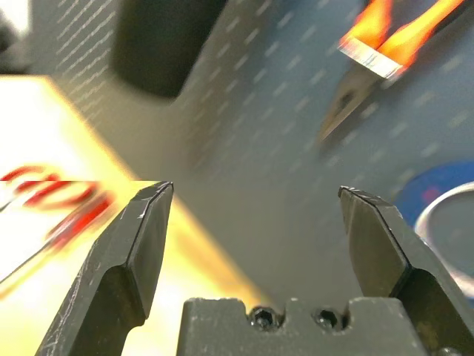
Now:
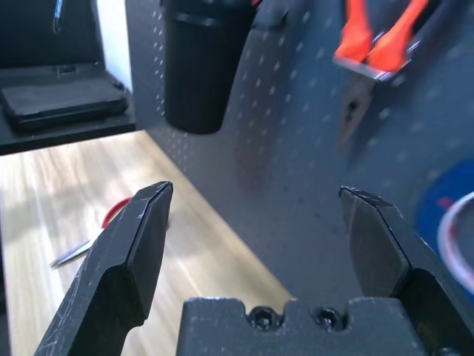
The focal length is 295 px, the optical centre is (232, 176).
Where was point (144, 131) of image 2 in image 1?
[46, 78]
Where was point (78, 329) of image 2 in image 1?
on the gripper
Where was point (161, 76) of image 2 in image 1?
[82, 12]
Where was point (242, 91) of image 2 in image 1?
[201, 54]
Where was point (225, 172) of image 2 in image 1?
[164, 144]
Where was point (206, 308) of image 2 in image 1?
on the gripper
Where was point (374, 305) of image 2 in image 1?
on the gripper
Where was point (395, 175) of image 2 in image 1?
[369, 172]
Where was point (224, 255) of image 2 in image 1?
hidden
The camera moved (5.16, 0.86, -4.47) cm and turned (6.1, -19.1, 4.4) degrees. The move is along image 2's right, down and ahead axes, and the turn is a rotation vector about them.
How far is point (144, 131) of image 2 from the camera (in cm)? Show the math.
In image 1: (46, 78)
Lens distortion: small
Without the rotation = (46, 78) rotated by (-6.1, 19.1, -4.4) degrees = (161, 131)
Disparity in x = 161 - 144 = 17 px
Pixels from centre = 161 - 232 = -71 px
Depth = (focal length * move right - pixels from centre * move ahead) / disparity = (295 * 5.16 - (-71) * (-4.47)) / 17 = (1522.2 - 317.37) / 17 = 1204.83 / 17 = 70.9 cm
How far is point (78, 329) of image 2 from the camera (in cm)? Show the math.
In image 1: it moves with the camera, so can't triangulate
Depth by eye: about 6.2 cm
